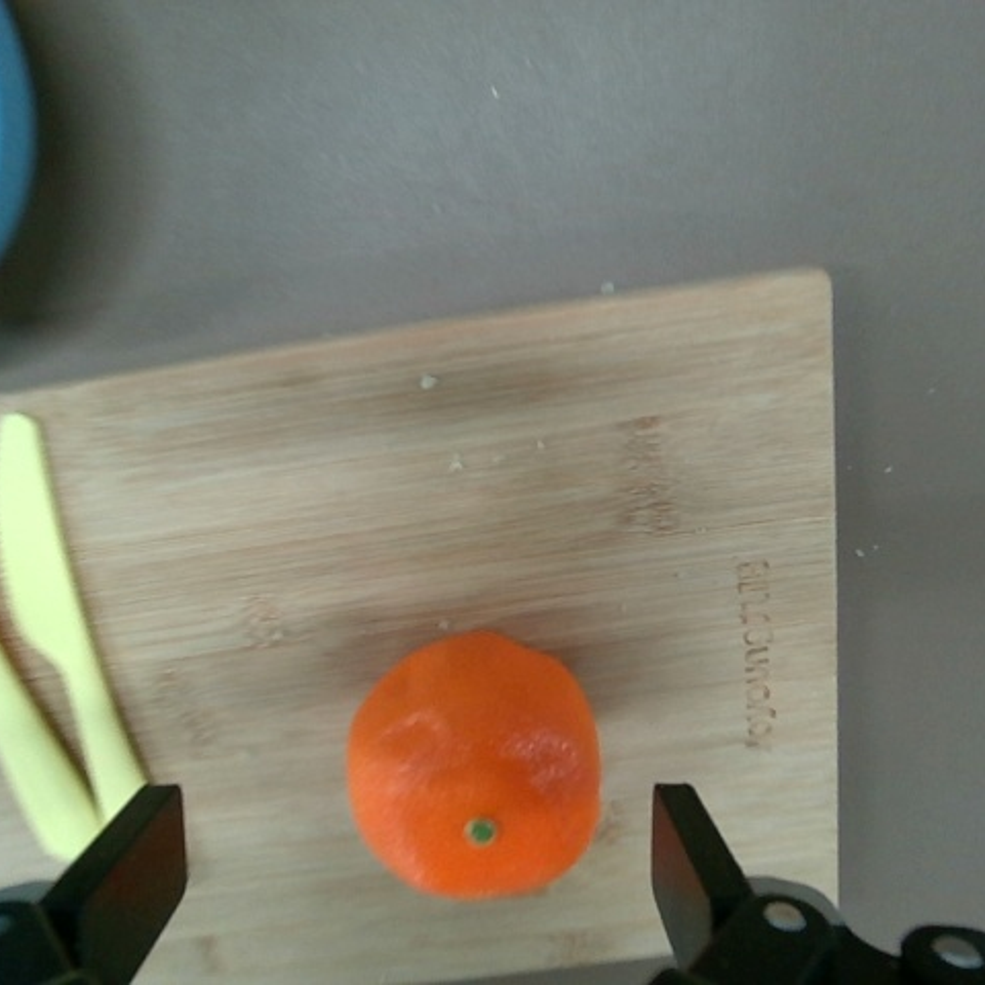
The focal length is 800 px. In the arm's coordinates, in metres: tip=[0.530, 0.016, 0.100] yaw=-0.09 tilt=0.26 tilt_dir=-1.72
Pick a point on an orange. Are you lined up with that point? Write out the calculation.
Orange: at (473, 764)
Going straight down, the gripper lands at: (436, 647)
Error right in the image ≈ 0.009 m
Error up in the image ≈ -0.016 m
Image right, in the arm's axes = (cos(yaw), sin(yaw)) = (cos(-0.09), sin(-0.09)) = (0.996, -0.090)
Image up, in the arm's axes = (-sin(yaw), cos(yaw)) = (0.090, 0.996)
Move = error right · image right + error up · image up = 0.009 · (0.996, -0.090) + (-0.016) · (0.090, 0.996) = (0.008, -0.017) m
Target = tip + move = (0.530, 0.016) + (0.008, -0.017) = (0.538, -0.001) m
Length of the move = √(0.008² + (-0.017)²) = 0.019 m
Lined up (within 0.02 m)? 0.019 < 0.02, so yes
